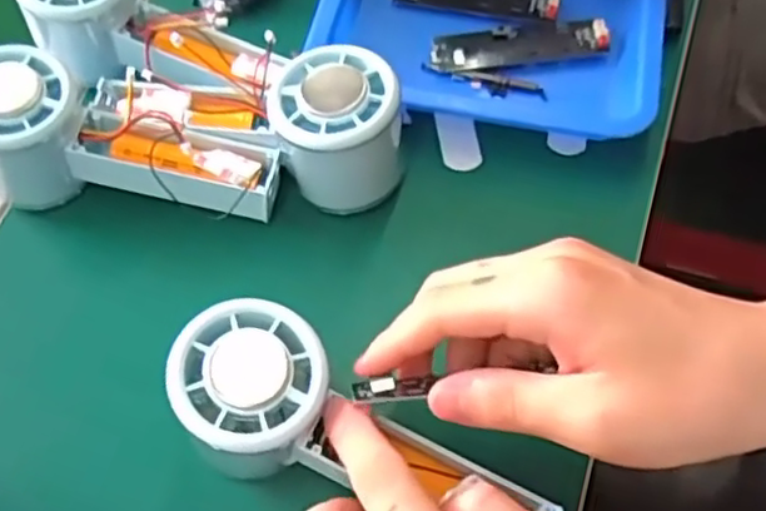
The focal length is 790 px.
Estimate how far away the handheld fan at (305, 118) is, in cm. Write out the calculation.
Edge pixels: (181, 130), (401, 128)
Real size ≈ 10.4 cm
Size in the image = √((401 - 181)² + (130 - 128)²) = 220 px
Distance from the camera = focal length · real size / size in the image = 790 · 10.4 / 220 = 37.3 cm
